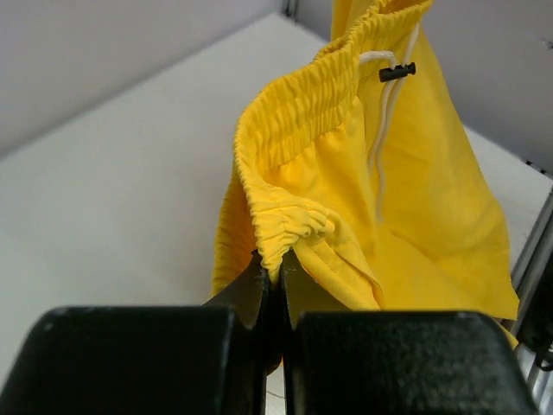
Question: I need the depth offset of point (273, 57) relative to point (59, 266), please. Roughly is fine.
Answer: approx. 30 cm

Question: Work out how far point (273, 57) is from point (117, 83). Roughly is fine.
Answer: approx. 35 cm

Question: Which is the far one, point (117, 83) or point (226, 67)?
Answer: point (226, 67)

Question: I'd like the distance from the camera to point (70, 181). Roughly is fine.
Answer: approx. 55 cm

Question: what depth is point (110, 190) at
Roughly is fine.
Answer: approx. 54 cm

